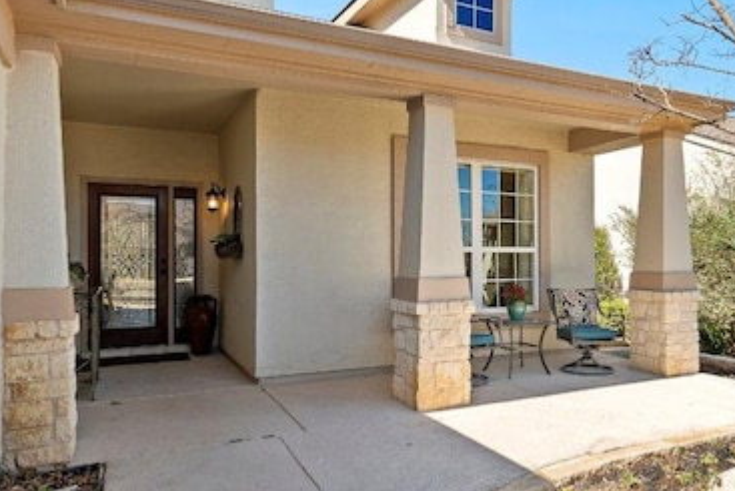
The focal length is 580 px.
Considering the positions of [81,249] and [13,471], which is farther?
[81,249]

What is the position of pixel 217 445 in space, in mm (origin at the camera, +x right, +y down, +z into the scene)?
(-1049, 1433, 4285)

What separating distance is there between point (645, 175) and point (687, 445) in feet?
11.5

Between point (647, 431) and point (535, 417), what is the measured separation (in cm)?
89

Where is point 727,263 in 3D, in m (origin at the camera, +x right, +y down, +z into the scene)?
(5.53, 0.28, 8.31)

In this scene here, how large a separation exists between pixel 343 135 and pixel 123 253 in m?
3.59

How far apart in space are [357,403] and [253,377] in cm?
142

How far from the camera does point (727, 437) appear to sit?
4149 mm

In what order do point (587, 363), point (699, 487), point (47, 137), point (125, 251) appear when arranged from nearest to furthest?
point (699, 487)
point (47, 137)
point (587, 363)
point (125, 251)

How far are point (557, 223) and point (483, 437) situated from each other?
417 centimetres

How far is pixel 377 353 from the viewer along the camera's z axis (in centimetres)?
663

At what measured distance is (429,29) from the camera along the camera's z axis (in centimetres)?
783

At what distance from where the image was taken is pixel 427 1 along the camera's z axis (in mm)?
7949

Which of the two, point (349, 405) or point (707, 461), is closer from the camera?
point (707, 461)

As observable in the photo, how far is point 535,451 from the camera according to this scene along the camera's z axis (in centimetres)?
394

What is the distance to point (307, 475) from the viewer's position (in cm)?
369

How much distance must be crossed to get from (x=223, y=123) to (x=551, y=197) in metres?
4.42

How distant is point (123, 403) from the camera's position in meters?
5.48

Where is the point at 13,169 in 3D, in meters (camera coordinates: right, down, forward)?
(-2.28, -0.50, 4.06)

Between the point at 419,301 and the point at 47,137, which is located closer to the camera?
the point at 47,137

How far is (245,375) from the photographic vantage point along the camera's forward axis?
6.48 meters

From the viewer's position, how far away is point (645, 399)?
525 cm

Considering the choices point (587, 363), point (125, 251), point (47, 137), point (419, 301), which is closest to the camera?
point (47, 137)
